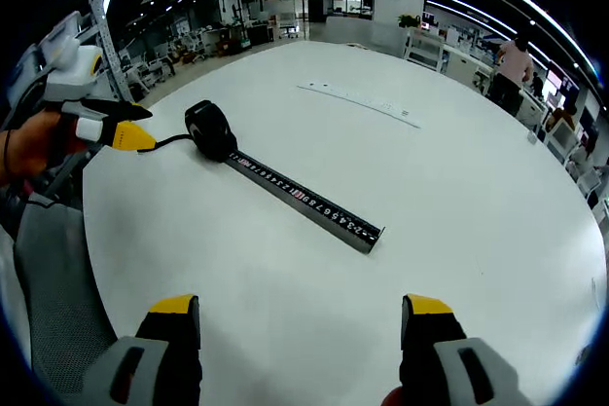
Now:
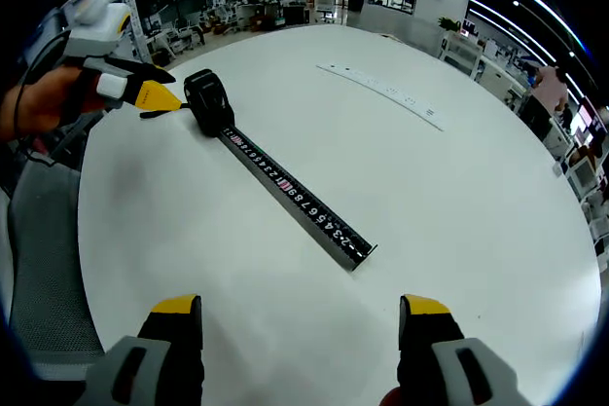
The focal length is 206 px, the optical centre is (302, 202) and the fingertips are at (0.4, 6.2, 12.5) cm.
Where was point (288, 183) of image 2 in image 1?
[300, 192]
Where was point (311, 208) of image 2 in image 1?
[325, 209]
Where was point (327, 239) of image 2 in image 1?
[343, 231]
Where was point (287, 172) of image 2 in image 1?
[297, 183]
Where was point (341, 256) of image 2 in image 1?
[358, 243]
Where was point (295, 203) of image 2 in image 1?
[310, 207]
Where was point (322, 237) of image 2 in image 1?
[339, 230]
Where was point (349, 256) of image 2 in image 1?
[365, 241]
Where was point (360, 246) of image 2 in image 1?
[371, 232]
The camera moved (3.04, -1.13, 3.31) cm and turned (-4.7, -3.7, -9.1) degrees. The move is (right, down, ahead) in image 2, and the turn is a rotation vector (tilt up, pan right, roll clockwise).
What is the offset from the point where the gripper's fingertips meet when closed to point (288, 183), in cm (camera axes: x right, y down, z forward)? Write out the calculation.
Match in image 1: (300, 192)
Lens distortion: small
Corrected for the turn = (300, 192) rotated by (4.7, 3.7, 9.1) degrees = (316, 176)
Parallax in x = 316 - 288 = 28 px
Pixels from centre = 316 - 302 = 14 px
Depth = (focal length * move right - pixels from centre * move ahead) / parallax = (206 * 3.04 - 14 * 3.31) / 28 = (626.24 - 46.34) / 28 = 579.9 / 28 = 20.7 cm
Right of the camera = (x - centre x) * depth / focal length = (288 - 302) * 20.7 / 206 = -1.4 cm
Down from the camera = (y - centre y) * depth / focal length = (183 - 202) * 20.7 / 206 = -1.9 cm
Offset = (right, down, depth) - fingertips = (-1.4, -1.9, 20.7) - (0.4, 6.2, 12.5) = (-1.8, -8.1, 8.2) cm
Between the fingers? no
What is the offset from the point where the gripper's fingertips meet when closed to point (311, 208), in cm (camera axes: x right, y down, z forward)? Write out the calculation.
Match in image 1: (325, 209)
Lens distortion: small
Corrected for the turn = (325, 209) rotated by (4.7, 3.7, 9.1) degrees = (338, 197)
Parallax in x = 338 - 311 = 27 px
Pixels from centre = 338 - 302 = 36 px
Depth = (focal length * move right - pixels from centre * move ahead) / parallax = (206 * 3.04 - 36 * 3.31) / 27 = (626.24 - 119.16) / 27 = 507.08 / 27 = 18.8 cm
Right of the camera = (x - centre x) * depth / focal length = (311 - 302) * 18.8 / 206 = 0.8 cm
Down from the camera = (y - centre y) * depth / focal length = (208 - 202) * 18.8 / 206 = 0.5 cm
Offset = (right, down, depth) - fingertips = (0.8, 0.5, 18.8) - (0.4, 6.2, 12.5) = (0.4, -5.7, 6.3) cm
Between the fingers? no
